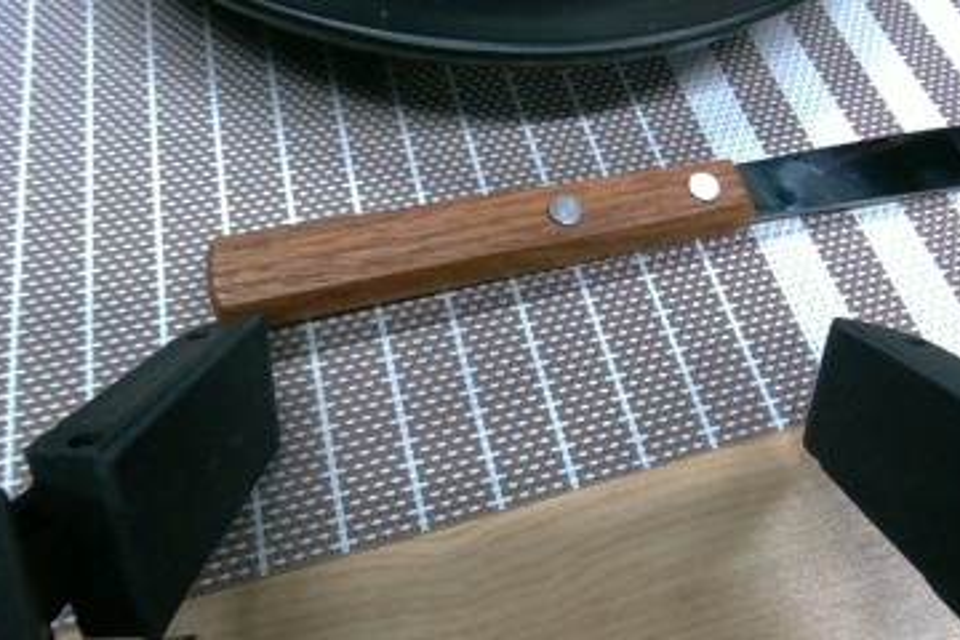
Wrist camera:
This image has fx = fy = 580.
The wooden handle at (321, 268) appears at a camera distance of 10 cm.
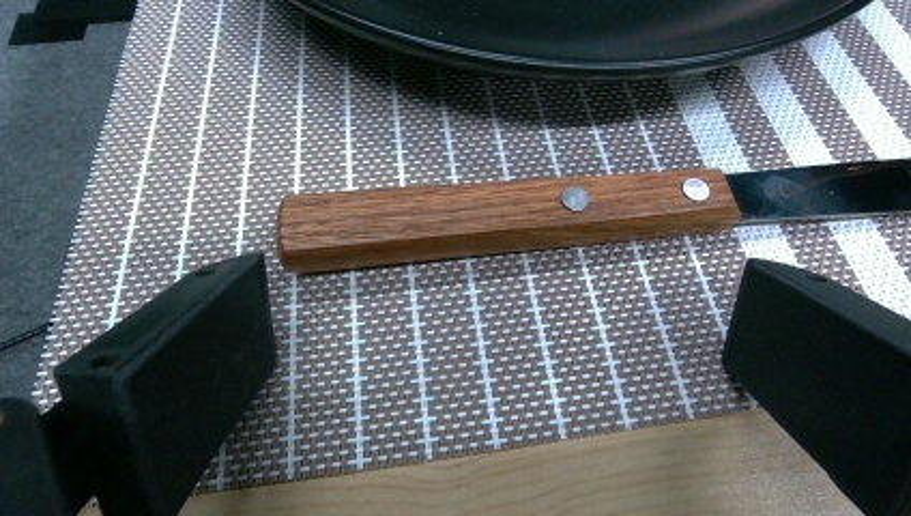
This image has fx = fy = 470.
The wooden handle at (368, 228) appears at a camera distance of 10 cm.
